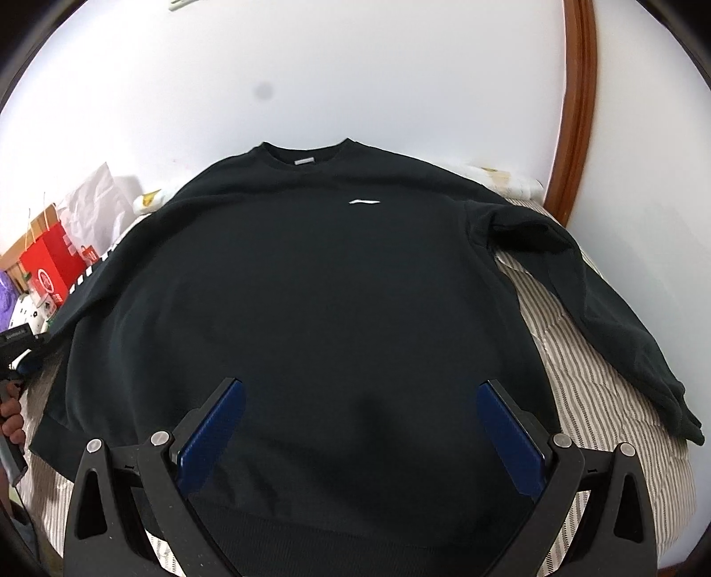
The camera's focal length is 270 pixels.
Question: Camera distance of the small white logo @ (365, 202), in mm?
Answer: 388 mm.

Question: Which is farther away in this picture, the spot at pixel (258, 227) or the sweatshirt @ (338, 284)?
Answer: The spot at pixel (258, 227).

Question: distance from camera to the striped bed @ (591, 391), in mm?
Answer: 169 mm.

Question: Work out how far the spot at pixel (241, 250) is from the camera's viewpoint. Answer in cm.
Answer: 30.1 cm.

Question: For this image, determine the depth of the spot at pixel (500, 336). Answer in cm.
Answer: 19.7 cm.

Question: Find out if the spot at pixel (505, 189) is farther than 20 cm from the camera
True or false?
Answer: True.

